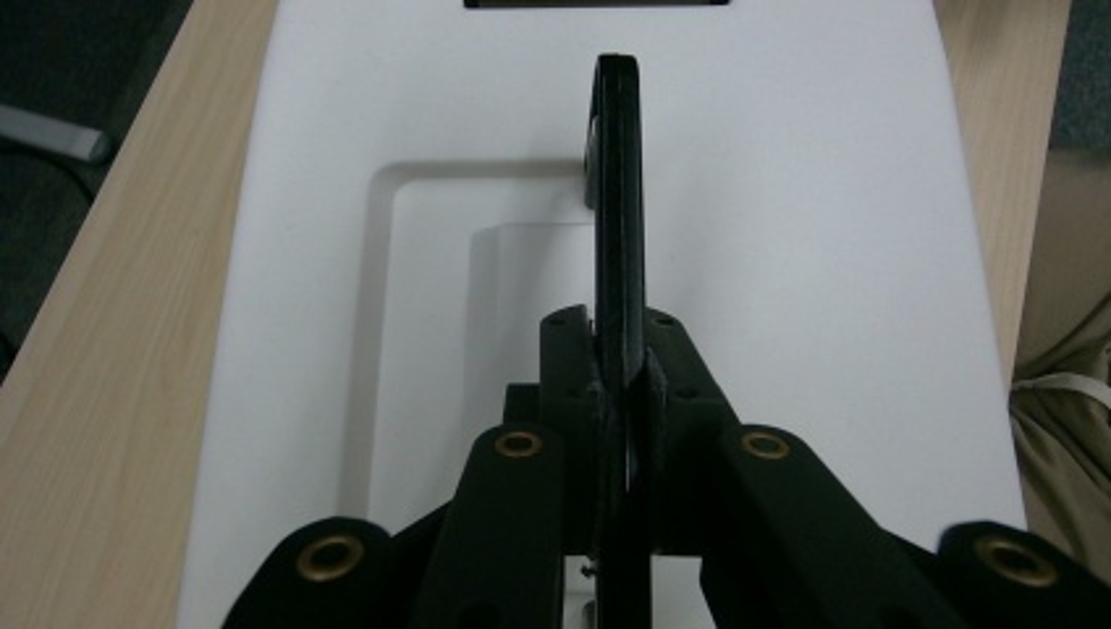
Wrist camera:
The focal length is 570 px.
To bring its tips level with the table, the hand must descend 22.7 centimeters.
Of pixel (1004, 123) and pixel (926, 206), pixel (1004, 123) is lower.
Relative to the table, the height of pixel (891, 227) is 17.5 centimeters.
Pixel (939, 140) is 17.4 centimeters above the table.
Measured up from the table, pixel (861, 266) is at 17.5 centimeters.
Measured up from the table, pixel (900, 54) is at 17.4 centimeters.
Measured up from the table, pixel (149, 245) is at 0.0 centimeters.
